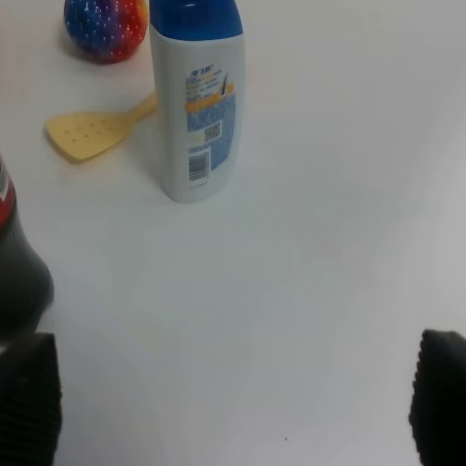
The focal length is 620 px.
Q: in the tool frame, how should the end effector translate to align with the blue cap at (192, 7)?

I'd say 1.4 cm left and 4.9 cm up.

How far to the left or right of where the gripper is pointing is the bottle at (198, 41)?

It's 1.1 cm left.

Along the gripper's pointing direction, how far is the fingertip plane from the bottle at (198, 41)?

About 25.0 cm, forward only.

